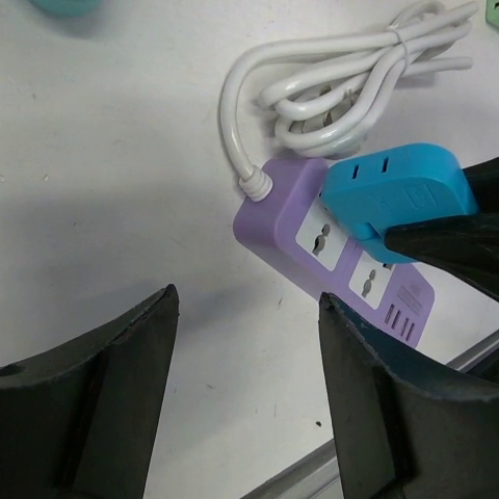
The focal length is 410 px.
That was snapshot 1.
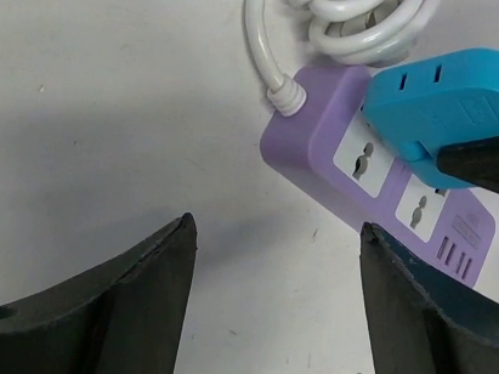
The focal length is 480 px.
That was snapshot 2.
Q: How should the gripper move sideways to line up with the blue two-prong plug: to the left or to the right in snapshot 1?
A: right
